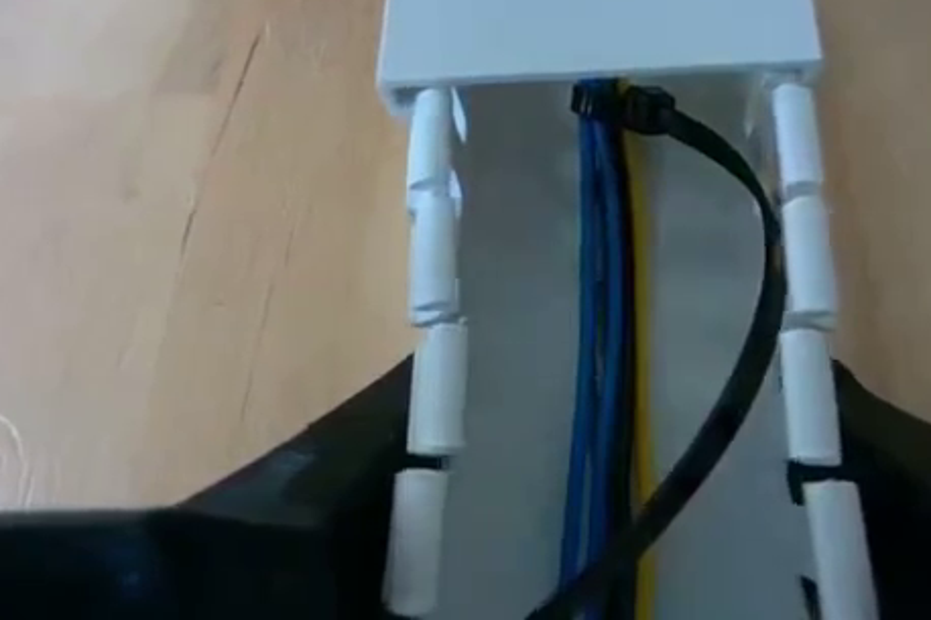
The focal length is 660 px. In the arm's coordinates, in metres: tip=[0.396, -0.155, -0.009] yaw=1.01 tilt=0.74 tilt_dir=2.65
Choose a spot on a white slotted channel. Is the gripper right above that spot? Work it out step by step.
White slotted channel: at (431, 273)
Where the gripper would land: (603, 379)
Gap right in the picture ~ -0.022 m
Gap up in the picture ~ 0.005 m
Picture right, in the arm's axes = (cos(yaw), sin(yaw)) = (cos(1.01), sin(1.01)) = (0.532, 0.847)
Picture up, in the arm's axes = (-sin(yaw), cos(yaw)) = (-0.847, 0.532)
Move = gap right * picture right + gap up * picture up = -0.022 * (0.532, 0.847) + 0.005 * (-0.847, 0.532) = (-0.016, -0.016) m
Goal = tip + move = (0.396, -0.155) + (-0.016, -0.016) = (0.380, -0.171) m
Length of the move = sqrt((-0.016)**2 + (-0.016)**2) = 0.023 m
Lined up (within 0.02 m)? 0.023 >= 0.02, so no
